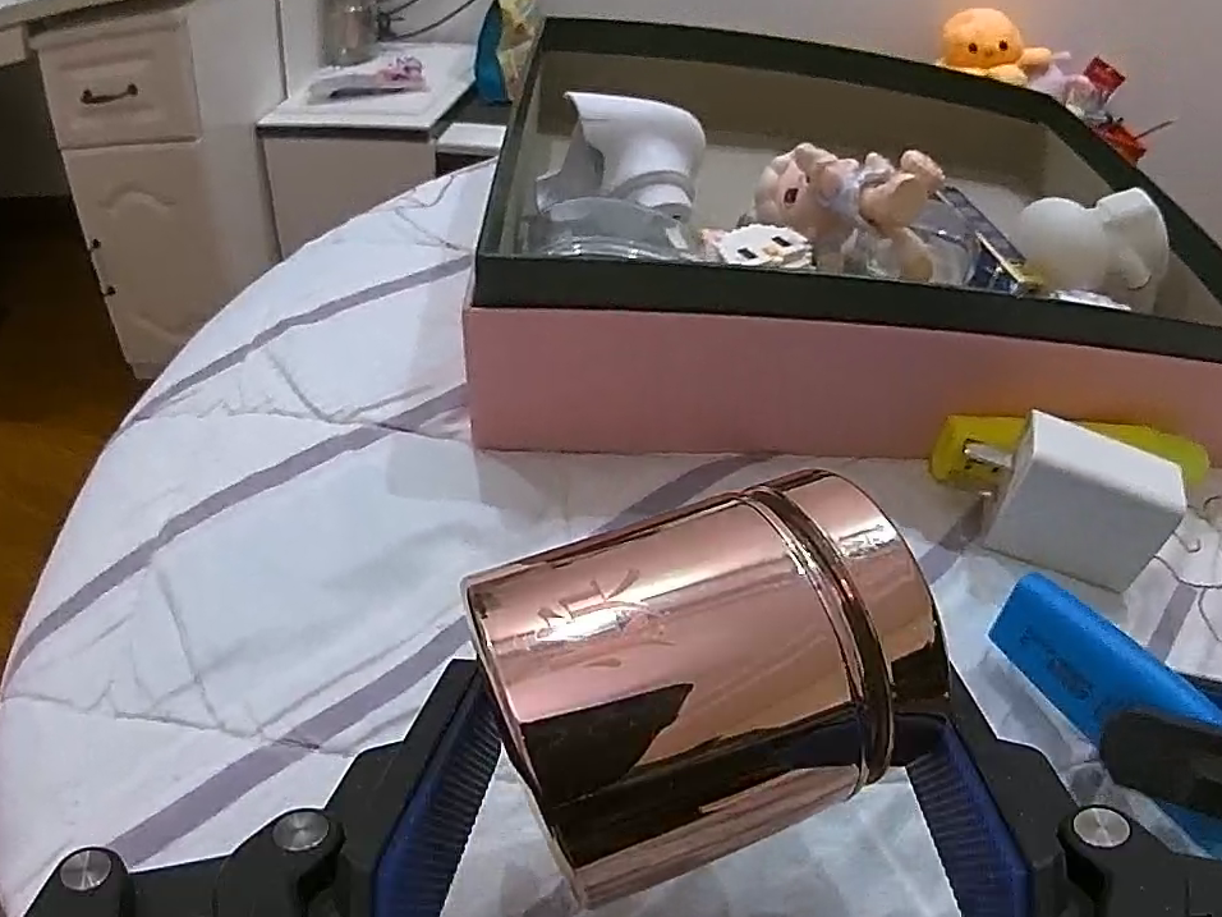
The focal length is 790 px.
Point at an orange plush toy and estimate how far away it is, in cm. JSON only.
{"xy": [983, 40], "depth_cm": 104.7}
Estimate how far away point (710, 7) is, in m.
1.20
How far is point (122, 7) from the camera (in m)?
0.70
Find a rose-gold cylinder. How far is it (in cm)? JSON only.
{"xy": [699, 675], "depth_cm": 8.0}
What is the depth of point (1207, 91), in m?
1.17
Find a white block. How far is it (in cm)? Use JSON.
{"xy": [1090, 508], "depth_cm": 19.2}
